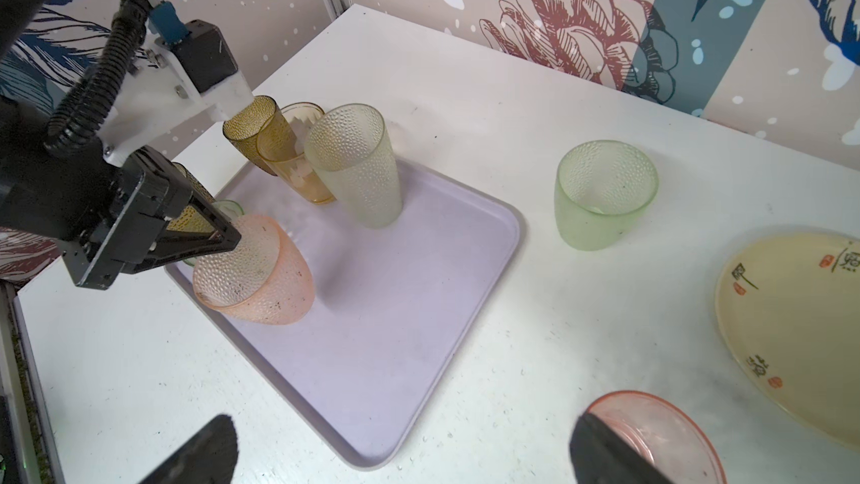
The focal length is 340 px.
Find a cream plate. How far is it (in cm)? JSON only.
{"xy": [805, 288], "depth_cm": 27.2}
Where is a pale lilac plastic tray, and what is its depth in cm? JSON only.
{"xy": [354, 364], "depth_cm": 32.9}
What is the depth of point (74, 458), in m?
0.353
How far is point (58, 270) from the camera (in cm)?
49.3
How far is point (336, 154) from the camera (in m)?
0.361
